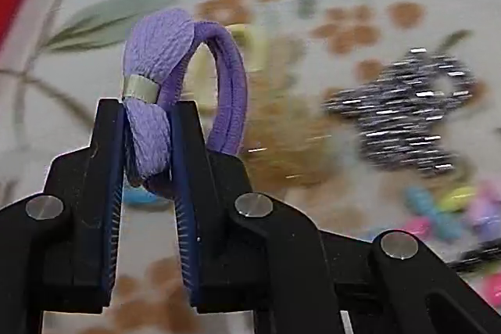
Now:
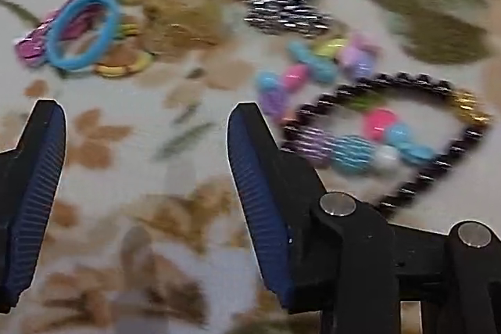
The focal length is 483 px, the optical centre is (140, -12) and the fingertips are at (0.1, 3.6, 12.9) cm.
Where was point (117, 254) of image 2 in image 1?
out of view
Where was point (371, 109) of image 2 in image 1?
[493, 272]
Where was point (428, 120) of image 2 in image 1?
out of view
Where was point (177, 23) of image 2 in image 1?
[271, 148]
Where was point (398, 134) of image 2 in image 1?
out of view
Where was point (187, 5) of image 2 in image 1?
[283, 125]
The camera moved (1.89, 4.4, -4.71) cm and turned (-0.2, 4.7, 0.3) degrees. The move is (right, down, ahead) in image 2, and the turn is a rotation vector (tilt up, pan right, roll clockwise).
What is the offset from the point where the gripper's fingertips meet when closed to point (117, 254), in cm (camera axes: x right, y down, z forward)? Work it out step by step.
Match in image 1: out of view, so can't triangulate
Estimated depth ≈ 15.1 cm
Right of the camera ≈ -0.8 cm
Down from the camera ≈ 9.3 cm
From the fingertips = (right, down, depth) - fingertips = (-0.8, 9.3, 15.1) - (0.1, 3.6, 12.9) = (-0.9, 5.7, 2.2) cm
Between the fingers? no
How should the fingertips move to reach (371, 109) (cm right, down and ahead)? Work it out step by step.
Match in image 1: (493, 272)
Lens distortion: too large to triangulate
Estimated depth ≈ 15.4 cm
Right of the camera ≈ 8.2 cm
Down from the camera ≈ 4.3 cm
From the fingertips = (right, down, depth) - fingertips = (8.2, 4.3, 15.4) - (0.1, 3.6, 12.9) = (8.1, 0.7, 2.5) cm
Between the fingers? no
